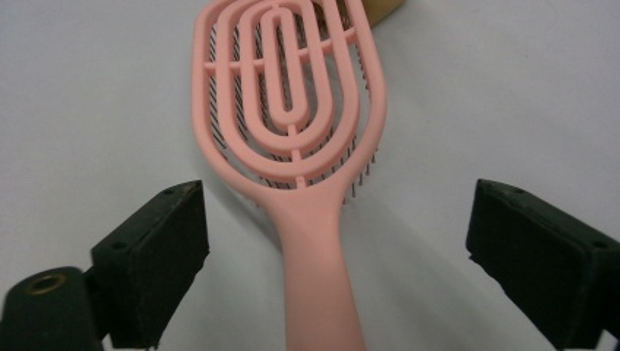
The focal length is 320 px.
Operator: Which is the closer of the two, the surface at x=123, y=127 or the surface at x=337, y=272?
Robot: The surface at x=337, y=272.
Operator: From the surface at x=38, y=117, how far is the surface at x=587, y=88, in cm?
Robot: 27.7 centimeters.
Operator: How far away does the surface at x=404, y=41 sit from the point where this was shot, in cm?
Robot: 17.8 centimeters.
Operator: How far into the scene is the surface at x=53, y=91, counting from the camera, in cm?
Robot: 16.1 centimeters.
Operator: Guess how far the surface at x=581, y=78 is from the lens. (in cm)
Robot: 16.7 centimeters.
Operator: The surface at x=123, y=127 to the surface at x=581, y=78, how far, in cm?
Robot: 23.5 centimeters.
